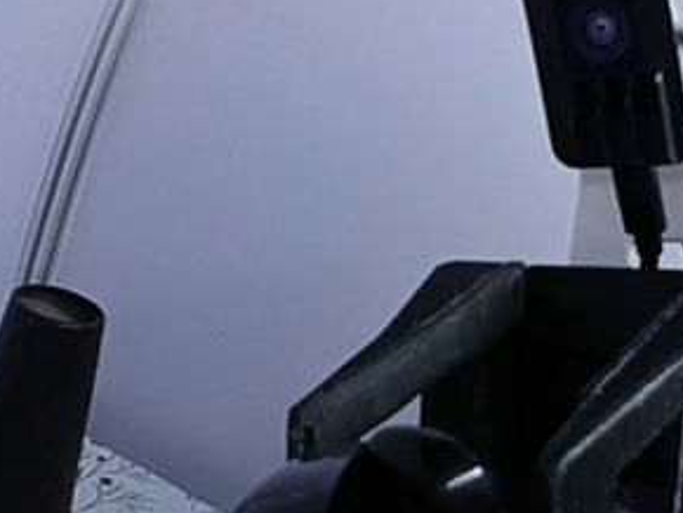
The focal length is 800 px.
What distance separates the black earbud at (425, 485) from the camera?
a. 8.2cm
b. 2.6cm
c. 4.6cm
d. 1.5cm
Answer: a
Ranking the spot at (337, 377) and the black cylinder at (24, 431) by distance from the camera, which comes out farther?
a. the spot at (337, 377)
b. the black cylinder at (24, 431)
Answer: b
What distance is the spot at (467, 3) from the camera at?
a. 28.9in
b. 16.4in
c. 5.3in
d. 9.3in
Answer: a
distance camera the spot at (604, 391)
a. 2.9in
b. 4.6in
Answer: b
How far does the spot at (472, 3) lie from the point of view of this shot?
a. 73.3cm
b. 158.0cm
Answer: a
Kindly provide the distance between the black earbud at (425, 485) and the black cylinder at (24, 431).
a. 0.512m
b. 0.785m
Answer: a
